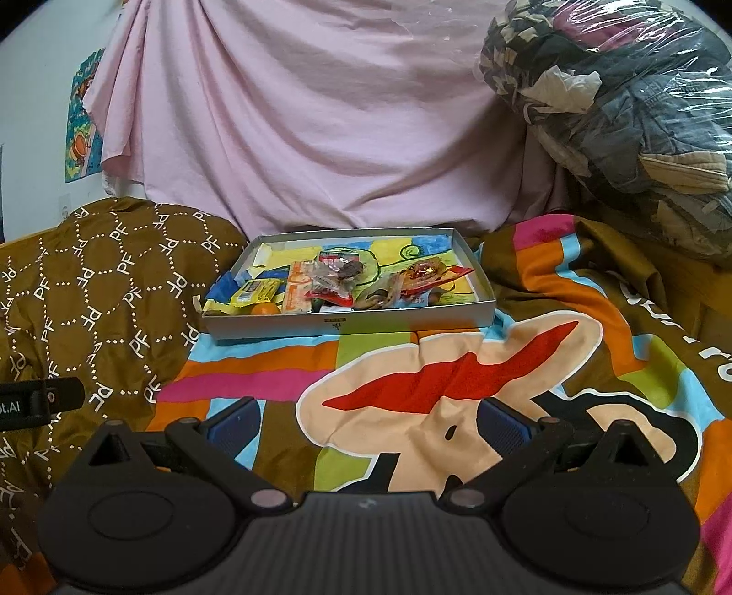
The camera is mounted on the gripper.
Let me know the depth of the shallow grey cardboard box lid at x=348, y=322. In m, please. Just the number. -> 0.371
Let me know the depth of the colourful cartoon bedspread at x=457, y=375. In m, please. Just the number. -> 0.317
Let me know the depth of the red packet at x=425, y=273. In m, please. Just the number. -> 0.401
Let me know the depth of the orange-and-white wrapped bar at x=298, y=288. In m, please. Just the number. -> 0.417
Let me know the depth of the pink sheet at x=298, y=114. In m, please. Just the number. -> 0.520
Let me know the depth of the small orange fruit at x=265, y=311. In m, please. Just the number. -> 0.380
